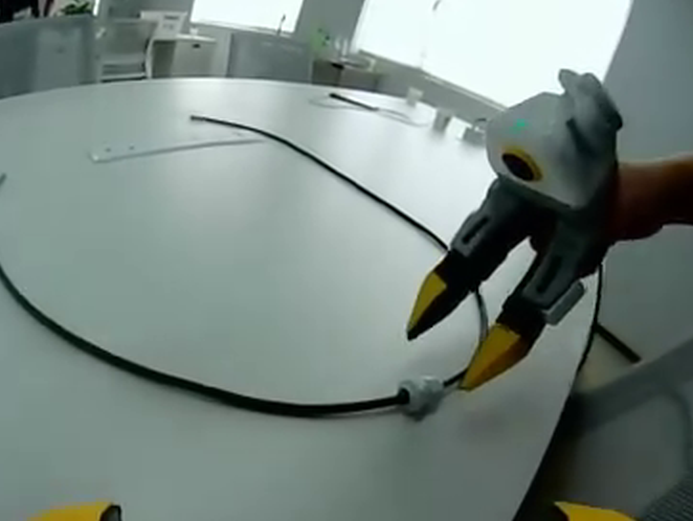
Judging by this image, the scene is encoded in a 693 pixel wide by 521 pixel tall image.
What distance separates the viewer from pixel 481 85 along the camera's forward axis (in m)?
2.557

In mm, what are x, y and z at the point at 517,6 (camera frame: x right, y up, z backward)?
(1157, 1795, -2214)

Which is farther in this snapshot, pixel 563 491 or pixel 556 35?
pixel 556 35

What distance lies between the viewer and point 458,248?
0.920 feet

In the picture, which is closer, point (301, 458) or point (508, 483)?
point (301, 458)

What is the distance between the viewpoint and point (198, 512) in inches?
6.23

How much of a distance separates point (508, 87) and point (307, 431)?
2810 mm

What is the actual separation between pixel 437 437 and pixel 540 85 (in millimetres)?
2715

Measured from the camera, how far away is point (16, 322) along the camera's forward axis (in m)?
0.212

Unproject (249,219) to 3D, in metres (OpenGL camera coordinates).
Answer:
(-0.101, 0.045, -0.420)

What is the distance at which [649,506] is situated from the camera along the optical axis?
0.180 metres

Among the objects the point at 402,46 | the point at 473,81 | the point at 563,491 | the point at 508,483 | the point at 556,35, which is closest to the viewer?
the point at 508,483

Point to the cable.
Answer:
[134, 366]

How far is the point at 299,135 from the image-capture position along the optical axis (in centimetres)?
76.7

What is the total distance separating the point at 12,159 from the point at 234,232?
14.82 inches

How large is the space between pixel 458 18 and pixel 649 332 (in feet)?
8.157

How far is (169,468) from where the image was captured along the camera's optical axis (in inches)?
6.83

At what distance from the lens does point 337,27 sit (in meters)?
3.088

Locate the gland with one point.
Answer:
(422, 395)
